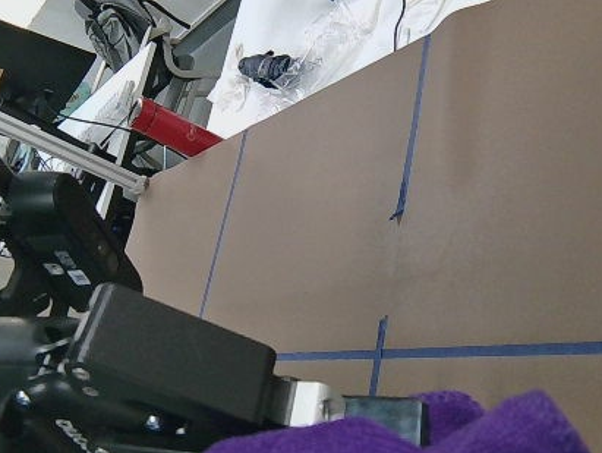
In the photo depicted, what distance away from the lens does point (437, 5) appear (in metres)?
1.03

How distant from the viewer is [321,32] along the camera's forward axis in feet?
4.13

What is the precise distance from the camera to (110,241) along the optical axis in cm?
25.5

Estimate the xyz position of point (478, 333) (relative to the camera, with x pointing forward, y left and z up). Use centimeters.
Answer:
(61.9, -15.9, -9.7)

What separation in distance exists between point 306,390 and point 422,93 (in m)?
0.67

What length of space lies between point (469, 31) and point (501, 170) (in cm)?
20.3

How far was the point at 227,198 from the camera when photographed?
111.5 centimetres

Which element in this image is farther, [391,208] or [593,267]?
[391,208]

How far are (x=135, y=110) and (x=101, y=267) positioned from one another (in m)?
1.11

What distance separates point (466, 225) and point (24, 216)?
519 mm

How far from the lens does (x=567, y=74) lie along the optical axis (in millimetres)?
653

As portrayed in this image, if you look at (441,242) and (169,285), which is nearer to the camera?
(441,242)

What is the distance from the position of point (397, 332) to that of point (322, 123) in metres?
0.37

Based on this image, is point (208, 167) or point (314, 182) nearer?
point (314, 182)

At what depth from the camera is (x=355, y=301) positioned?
768mm

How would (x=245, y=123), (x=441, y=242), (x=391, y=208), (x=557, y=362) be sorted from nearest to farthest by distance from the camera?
(x=557, y=362) → (x=441, y=242) → (x=391, y=208) → (x=245, y=123)

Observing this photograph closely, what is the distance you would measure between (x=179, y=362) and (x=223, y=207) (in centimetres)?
95.2

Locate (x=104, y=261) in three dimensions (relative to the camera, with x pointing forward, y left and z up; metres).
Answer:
(0.250, 0.074, -0.013)

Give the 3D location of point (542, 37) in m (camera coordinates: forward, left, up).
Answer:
(0.693, -0.238, 0.186)

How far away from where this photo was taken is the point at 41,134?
1323 millimetres

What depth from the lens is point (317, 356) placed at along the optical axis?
0.78 m

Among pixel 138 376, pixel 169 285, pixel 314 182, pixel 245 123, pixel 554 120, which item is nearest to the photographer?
pixel 138 376

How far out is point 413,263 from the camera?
717mm
